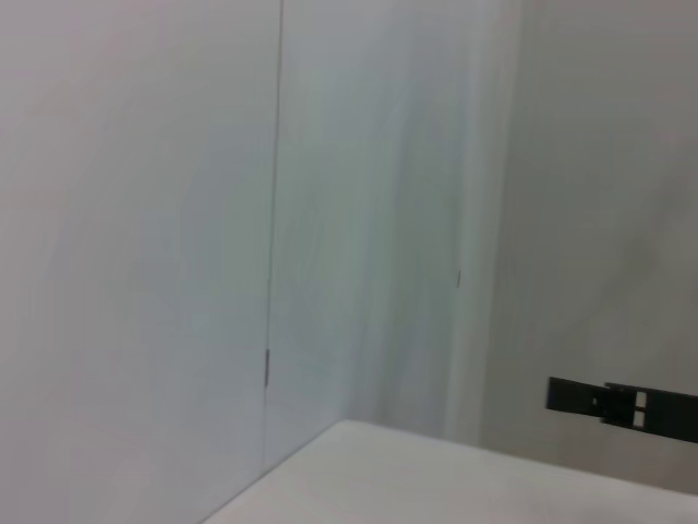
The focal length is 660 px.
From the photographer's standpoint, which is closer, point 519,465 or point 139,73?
point 139,73

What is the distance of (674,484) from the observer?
1.42m

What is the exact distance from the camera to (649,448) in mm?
1432

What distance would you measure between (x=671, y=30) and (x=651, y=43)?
0.139ft

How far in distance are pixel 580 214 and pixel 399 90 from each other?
69.9cm

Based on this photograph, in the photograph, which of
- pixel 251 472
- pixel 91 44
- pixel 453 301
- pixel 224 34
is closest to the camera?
pixel 91 44

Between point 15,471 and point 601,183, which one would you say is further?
point 601,183

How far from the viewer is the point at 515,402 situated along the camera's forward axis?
151.0 cm

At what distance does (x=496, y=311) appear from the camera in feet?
4.94

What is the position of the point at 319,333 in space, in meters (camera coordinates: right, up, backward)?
(-0.028, -0.083, -0.808)

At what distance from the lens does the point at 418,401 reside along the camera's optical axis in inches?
46.01

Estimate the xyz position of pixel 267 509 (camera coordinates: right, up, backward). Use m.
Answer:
(-0.076, -0.251, -0.687)

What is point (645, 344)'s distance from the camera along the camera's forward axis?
1416 mm

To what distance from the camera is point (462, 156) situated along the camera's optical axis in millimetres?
1195

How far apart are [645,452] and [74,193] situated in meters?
1.37

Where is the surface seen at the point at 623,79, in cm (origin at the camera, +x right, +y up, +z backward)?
(57.8, 38.3, -138.1)

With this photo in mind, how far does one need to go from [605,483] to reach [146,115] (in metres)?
0.67

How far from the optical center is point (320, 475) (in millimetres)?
765

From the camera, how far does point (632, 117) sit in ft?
4.54

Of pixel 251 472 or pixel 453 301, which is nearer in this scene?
pixel 251 472

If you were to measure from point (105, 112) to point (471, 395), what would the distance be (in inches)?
45.64

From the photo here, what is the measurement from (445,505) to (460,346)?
2.119 feet

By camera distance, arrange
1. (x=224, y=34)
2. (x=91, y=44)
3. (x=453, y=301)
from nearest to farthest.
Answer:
(x=91, y=44) < (x=224, y=34) < (x=453, y=301)
